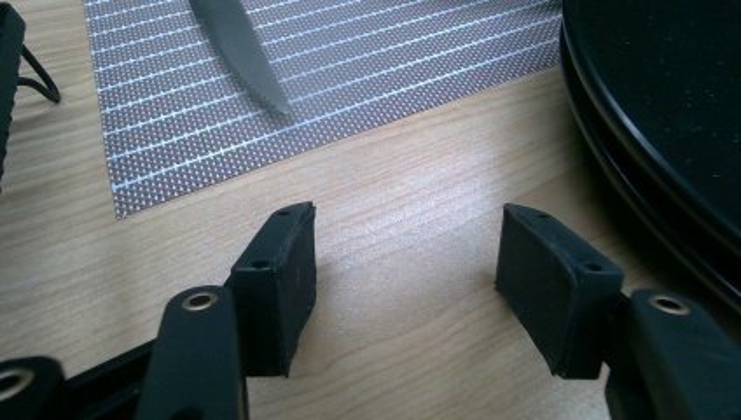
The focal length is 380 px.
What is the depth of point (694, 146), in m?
0.106
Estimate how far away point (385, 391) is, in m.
0.094
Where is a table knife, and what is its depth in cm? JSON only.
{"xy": [238, 53], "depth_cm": 15.3}
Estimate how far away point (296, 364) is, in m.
0.097
